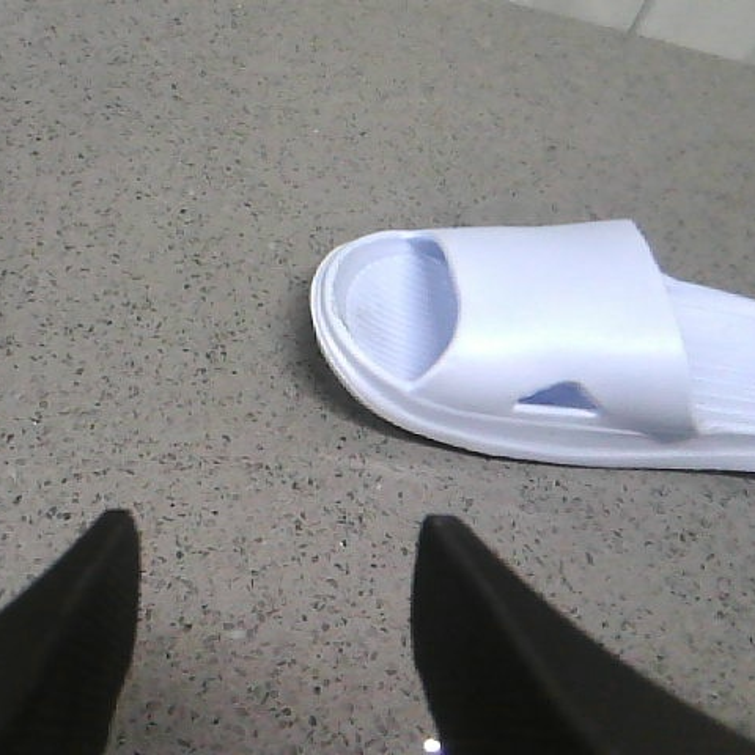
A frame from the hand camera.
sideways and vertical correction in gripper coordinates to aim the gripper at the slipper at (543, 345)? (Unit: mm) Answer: right by 92 millimetres, down by 22 millimetres
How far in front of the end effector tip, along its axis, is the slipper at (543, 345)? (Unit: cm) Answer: 15.4 centimetres
